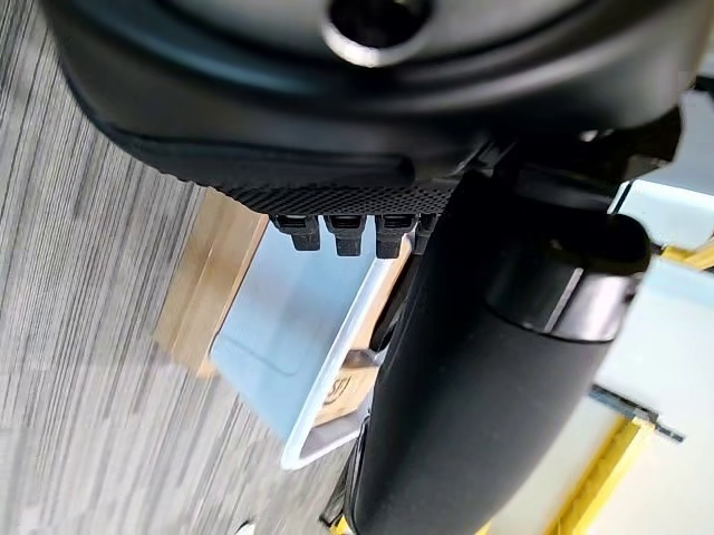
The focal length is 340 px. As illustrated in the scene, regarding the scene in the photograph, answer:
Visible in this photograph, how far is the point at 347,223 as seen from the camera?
6.03 inches

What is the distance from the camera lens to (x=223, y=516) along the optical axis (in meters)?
1.376

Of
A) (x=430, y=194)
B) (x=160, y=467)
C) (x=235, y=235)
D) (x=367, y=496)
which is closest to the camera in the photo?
(x=367, y=496)

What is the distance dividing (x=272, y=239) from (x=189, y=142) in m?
0.656

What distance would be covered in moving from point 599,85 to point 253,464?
5.337ft

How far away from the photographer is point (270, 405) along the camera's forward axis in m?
0.612

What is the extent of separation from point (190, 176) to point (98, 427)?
1017 millimetres

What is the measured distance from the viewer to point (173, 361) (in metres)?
0.877

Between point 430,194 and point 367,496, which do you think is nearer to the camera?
point 367,496

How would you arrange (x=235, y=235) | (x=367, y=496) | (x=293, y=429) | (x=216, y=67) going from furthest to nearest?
(x=235, y=235), (x=293, y=429), (x=367, y=496), (x=216, y=67)

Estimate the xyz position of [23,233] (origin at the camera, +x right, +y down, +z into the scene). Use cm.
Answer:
(-57.3, -8.5, 54.0)

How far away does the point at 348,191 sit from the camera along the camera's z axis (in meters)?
0.083

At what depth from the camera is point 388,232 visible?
0.524 ft

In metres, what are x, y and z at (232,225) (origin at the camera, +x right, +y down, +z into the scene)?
(-0.302, -0.126, 0.716)

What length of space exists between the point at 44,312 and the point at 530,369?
84.3 cm

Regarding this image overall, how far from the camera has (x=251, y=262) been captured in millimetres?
704

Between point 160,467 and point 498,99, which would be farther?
point 160,467

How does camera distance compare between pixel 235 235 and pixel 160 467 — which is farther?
pixel 160 467

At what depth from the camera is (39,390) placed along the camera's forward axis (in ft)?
2.154

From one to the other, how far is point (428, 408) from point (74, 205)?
2.498ft

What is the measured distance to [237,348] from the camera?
2.242 ft

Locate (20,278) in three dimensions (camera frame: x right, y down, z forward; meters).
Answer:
(-0.600, -0.012, 0.561)

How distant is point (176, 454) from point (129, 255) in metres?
0.671
